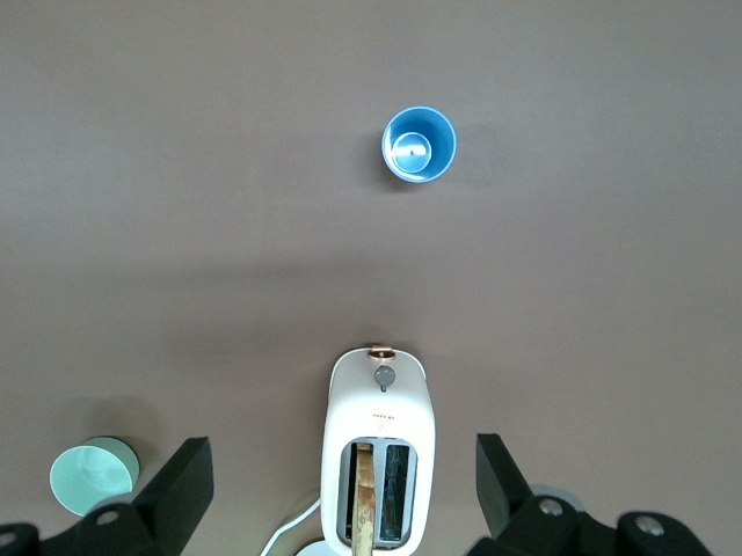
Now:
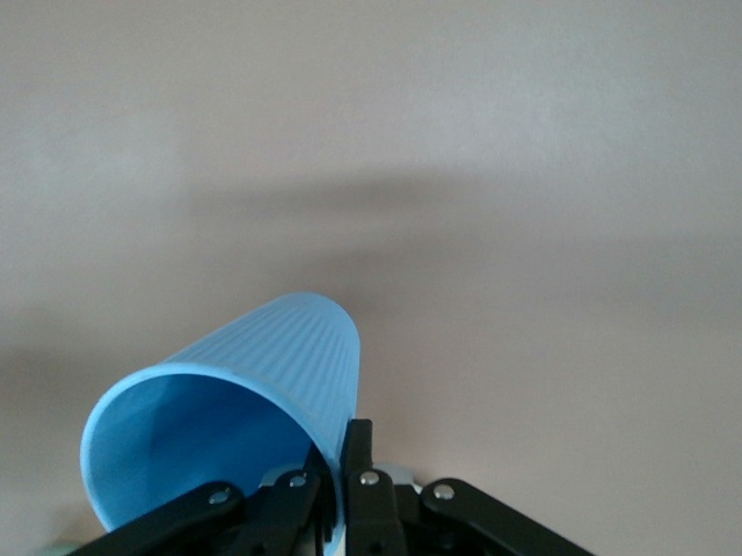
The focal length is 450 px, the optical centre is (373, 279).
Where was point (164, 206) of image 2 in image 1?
[221, 136]
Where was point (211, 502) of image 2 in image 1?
on the gripper
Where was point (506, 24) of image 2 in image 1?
[468, 19]
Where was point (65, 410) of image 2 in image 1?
[117, 310]
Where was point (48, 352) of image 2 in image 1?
[107, 259]
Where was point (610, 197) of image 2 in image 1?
[535, 133]
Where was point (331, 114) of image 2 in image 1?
[352, 72]
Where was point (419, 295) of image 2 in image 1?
[410, 203]
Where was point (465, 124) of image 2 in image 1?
[442, 82]
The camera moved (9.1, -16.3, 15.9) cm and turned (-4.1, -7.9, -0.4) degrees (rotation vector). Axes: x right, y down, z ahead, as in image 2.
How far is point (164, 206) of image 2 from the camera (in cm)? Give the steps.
Same point in image 1: (221, 136)
Lens distortion: small
With the camera's turn undone = (221, 136) rotated by (4.1, 7.9, 0.4) degrees = (286, 105)
Parallax in x = 286 − 164 = 122 px
Pixels from centre = 286 − 373 = -87 px
Depth = (focal length × move right − pixels from centre × move ahead) ÷ parallax = (450 × 9.1 − (-87) × 15.9) ÷ 122 = (4095 − (-1383.3)) ÷ 122 = 5478.3 ÷ 122 = 44.9 cm
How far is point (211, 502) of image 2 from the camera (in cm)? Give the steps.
Same point in image 1: it moves with the camera, so can't triangulate
Estimated depth ≈ 10.6 cm
